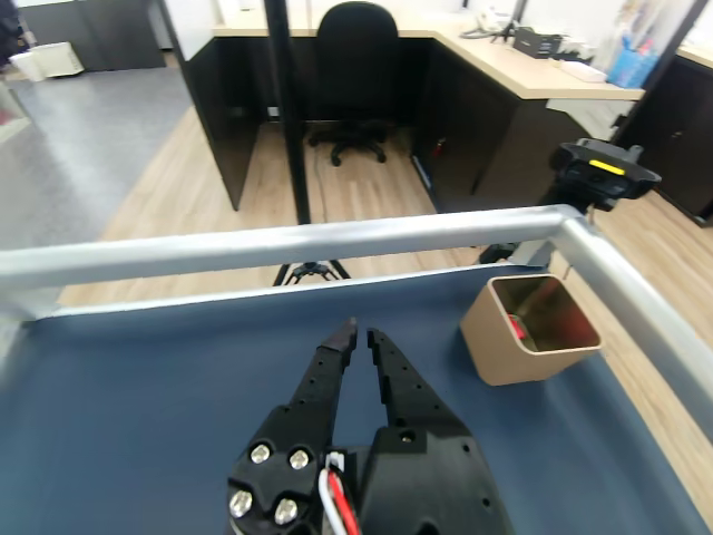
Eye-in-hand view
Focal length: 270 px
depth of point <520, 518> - 24.7 cm
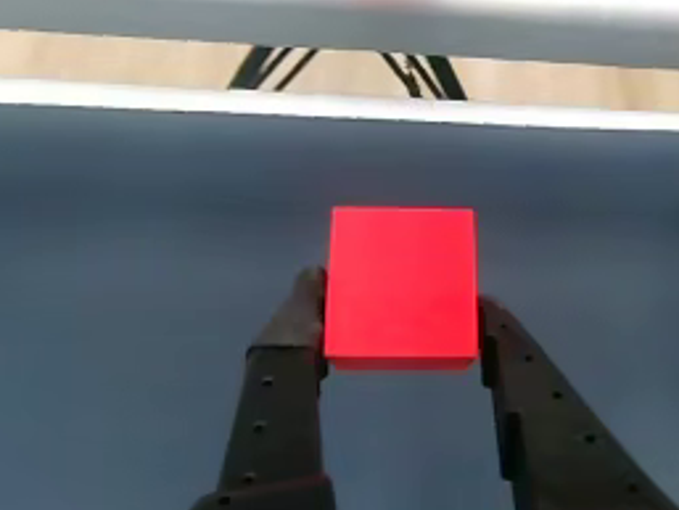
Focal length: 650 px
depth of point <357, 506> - 27.3 cm
